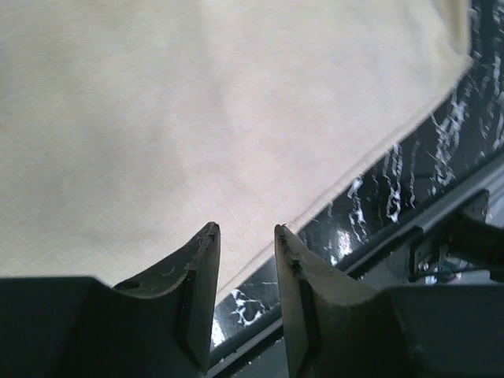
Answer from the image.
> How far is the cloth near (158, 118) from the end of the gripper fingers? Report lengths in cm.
10 cm
